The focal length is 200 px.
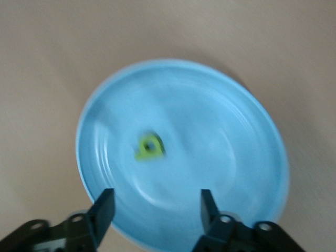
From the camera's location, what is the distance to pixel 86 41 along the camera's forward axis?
200 millimetres

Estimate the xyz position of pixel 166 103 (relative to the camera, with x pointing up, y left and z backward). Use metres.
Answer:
(0.023, 0.002, -0.192)

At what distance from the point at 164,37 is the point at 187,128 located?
8.6cm

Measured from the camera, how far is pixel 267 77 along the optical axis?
16.8 cm

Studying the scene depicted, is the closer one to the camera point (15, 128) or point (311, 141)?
point (311, 141)

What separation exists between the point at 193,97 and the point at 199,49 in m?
0.042

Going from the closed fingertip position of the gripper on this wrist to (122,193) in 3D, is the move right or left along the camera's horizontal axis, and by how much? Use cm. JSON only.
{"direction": "left", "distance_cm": 4.4}

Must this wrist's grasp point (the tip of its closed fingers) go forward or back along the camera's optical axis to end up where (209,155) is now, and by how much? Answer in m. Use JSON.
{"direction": "forward", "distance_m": 0.032}

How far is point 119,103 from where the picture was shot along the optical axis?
0.196m

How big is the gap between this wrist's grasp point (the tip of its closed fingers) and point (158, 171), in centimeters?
5.4

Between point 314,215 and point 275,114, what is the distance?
106 mm

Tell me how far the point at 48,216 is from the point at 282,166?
12.27 inches

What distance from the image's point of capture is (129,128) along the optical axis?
209 mm

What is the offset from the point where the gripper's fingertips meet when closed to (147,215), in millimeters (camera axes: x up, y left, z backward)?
(-37, 15, -66)

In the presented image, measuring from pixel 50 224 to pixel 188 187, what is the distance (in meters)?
0.225

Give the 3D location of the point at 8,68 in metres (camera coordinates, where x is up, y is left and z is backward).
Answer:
(0.069, 0.188, -0.235)

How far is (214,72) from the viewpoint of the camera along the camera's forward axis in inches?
6.09

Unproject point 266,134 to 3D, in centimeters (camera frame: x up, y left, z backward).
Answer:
(-0.5, -7.8, -16.4)

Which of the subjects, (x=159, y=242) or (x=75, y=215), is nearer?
(x=75, y=215)

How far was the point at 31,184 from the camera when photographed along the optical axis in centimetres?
28.1

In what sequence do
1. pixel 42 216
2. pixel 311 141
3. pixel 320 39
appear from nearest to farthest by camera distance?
pixel 320 39
pixel 311 141
pixel 42 216

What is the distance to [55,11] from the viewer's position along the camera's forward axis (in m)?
0.200

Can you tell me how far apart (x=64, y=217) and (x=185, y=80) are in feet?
0.840

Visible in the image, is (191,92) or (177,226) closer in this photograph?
(191,92)

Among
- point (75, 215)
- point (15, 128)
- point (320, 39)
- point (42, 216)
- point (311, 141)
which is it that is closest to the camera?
point (75, 215)

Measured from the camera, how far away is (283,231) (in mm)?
100

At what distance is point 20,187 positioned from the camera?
0.288m
